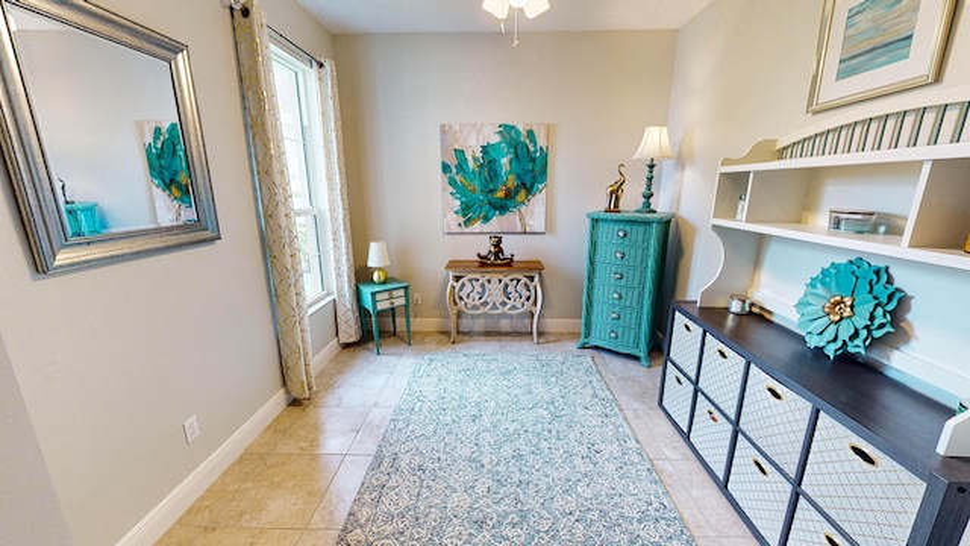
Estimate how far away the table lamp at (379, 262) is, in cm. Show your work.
Edge pixels: (378, 241), (378, 284)
True size ≈ 36.9 cm
Size in pixels = 284 - 241 = 43 px
Focal length ≈ 360 px
Distance from the camera = focal length × true size / size in pixels = 360 × 36.9 / 43 = 308.9 cm
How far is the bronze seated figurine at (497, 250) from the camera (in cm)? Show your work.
Edge pixels: (476, 254), (514, 254)
True size ≈ 33.3 cm
Size in pixels = 514 - 476 = 38 px
Distance from the camera = focal length × true size / size in pixels = 360 × 33.3 / 38 = 315.5 cm
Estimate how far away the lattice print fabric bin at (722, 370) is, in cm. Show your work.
Edge pixels: (706, 333), (734, 418)
True size ≈ 41.1 cm
Size in pixels = √((734 - 706)² + (418 - 333)²) = 89 px
Distance from the camera = focal length × true size / size in pixels = 360 × 41.1 / 89 = 166.2 cm
